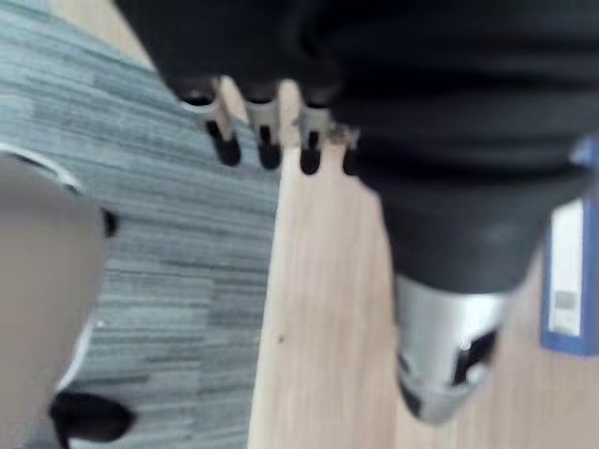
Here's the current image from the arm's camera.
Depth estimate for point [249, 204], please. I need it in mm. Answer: 592 mm
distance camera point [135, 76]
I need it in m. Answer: 0.501 m
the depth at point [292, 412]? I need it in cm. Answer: 52.7 cm
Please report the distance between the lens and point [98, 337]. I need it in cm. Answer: 47.0 cm
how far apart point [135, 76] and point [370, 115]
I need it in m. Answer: 0.586 m
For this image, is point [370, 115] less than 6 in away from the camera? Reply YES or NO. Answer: YES
